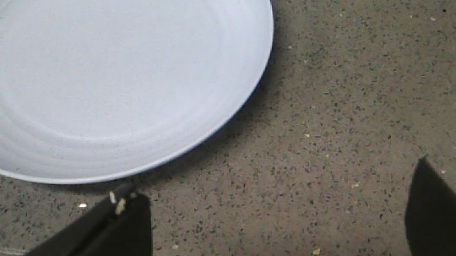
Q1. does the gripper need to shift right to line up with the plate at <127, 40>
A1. no

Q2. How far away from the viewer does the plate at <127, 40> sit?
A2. around 30.3 centimeters

